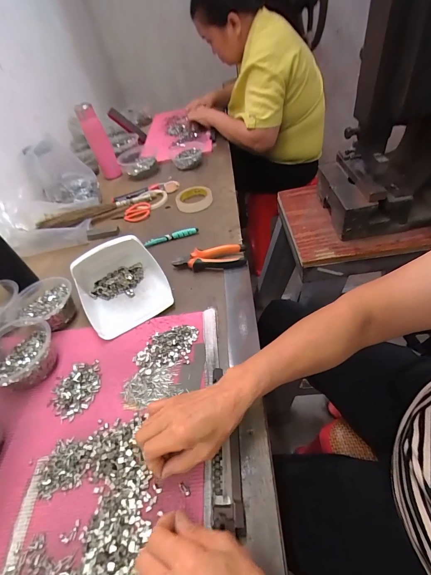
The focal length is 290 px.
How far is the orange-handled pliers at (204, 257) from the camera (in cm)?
58.7
